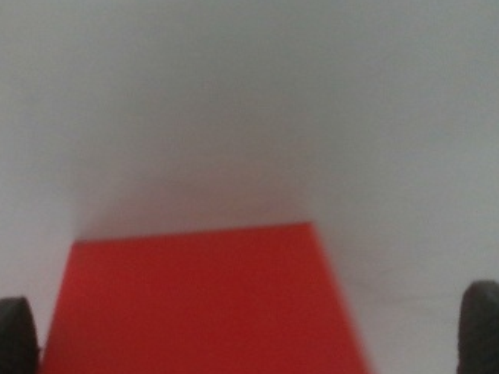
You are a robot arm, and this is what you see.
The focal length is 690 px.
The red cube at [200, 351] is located 0.5 in from the end effector's fingertips.
